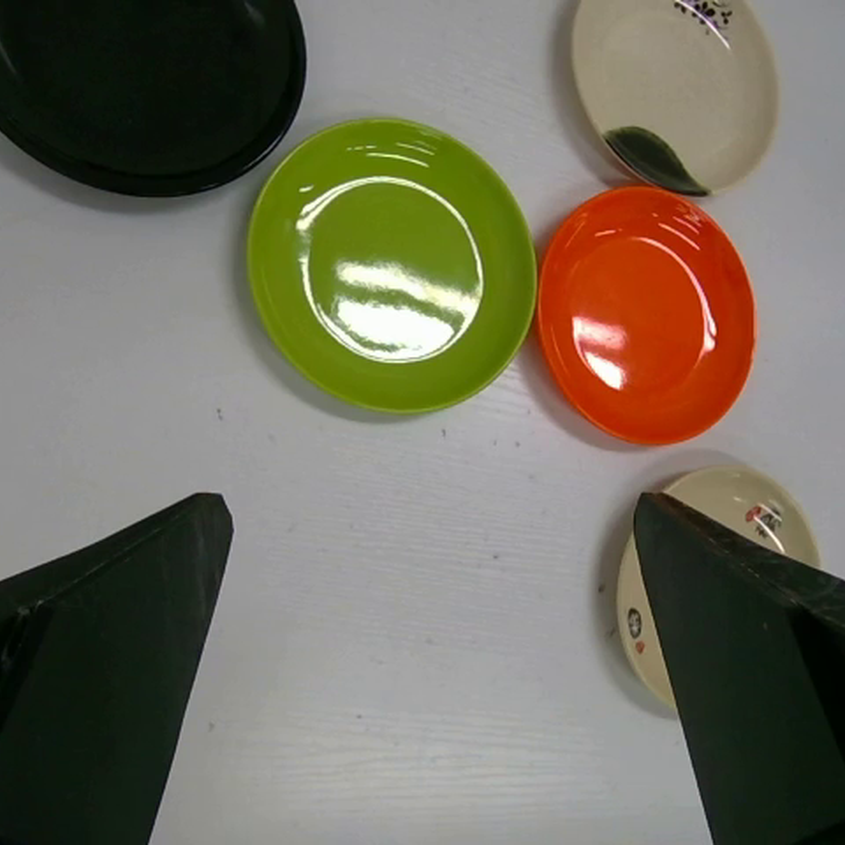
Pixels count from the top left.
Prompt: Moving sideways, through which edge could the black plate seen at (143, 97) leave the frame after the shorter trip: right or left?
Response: left

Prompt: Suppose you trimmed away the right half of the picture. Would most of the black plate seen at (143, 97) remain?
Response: yes

